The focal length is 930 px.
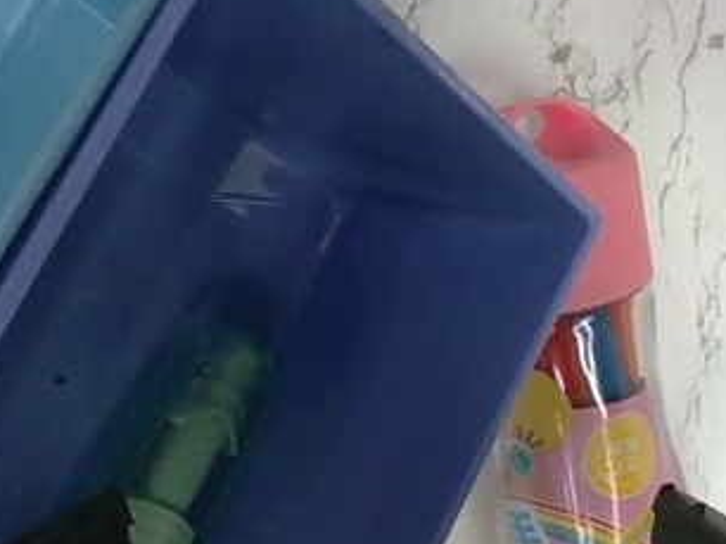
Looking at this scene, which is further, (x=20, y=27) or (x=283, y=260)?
(x=283, y=260)

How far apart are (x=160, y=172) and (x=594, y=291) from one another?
8.9 centimetres

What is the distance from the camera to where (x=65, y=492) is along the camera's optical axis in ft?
0.585

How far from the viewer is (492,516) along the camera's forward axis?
9.18 inches

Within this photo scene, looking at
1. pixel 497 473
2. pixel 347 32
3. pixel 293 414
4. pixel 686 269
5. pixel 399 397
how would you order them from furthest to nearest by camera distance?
pixel 686 269 > pixel 497 473 > pixel 293 414 > pixel 399 397 > pixel 347 32

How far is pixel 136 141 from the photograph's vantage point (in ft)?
0.589

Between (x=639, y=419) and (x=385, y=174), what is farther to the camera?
(x=639, y=419)

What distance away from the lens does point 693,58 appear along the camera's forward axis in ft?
0.828

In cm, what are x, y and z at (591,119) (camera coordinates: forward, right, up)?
(20.2, 4.9, 3.2)

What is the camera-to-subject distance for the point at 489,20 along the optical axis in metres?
0.218

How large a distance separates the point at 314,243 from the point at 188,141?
0.112 ft

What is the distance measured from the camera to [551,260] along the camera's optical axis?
149mm

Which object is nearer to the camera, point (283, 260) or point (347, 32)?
point (347, 32)

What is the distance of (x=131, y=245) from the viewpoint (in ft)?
0.592

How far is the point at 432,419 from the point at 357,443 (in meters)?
0.019

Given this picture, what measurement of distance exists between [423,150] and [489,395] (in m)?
0.043

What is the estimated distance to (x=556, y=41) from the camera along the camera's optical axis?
0.229 meters

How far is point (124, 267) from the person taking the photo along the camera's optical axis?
0.592 feet

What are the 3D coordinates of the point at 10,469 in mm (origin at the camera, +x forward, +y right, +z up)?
(173, -66, -37)

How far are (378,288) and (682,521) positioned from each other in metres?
0.075

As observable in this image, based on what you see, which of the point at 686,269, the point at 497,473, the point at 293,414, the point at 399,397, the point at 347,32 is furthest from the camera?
the point at 686,269

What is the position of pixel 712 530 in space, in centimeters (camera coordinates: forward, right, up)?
(11.6, 4.6, -3.4)

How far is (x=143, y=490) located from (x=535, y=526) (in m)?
0.087
